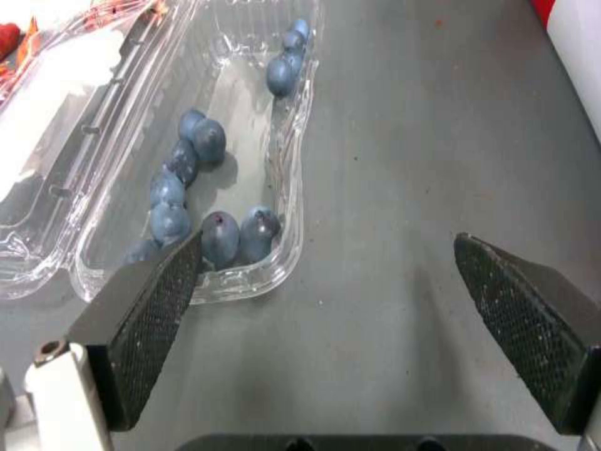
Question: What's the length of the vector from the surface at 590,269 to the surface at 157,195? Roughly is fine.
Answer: 21 centimetres

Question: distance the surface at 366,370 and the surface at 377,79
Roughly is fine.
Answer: 16 centimetres

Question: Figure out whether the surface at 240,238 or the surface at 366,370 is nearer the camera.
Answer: The surface at 366,370

